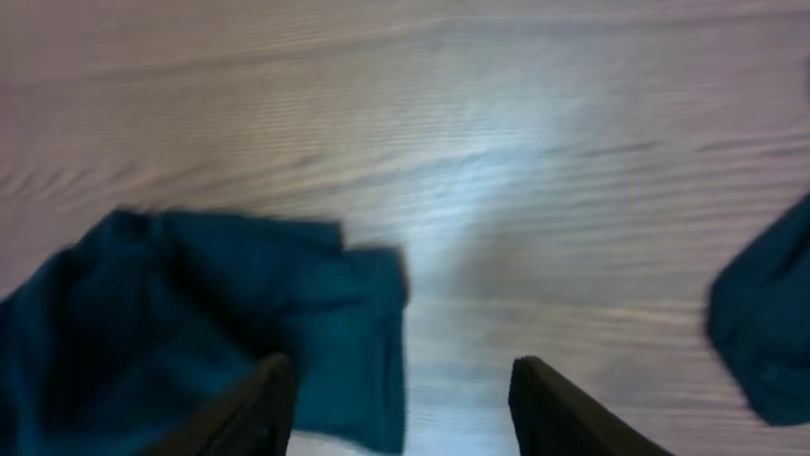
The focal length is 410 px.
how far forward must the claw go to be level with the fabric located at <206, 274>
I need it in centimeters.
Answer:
23.9 centimeters
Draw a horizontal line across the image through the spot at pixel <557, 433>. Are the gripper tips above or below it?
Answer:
above
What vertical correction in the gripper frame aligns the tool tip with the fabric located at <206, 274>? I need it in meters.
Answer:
down 0.118 meters
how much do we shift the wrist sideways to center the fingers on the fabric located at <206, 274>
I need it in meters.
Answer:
left 0.174 meters
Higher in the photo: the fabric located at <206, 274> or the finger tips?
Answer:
the fabric located at <206, 274>
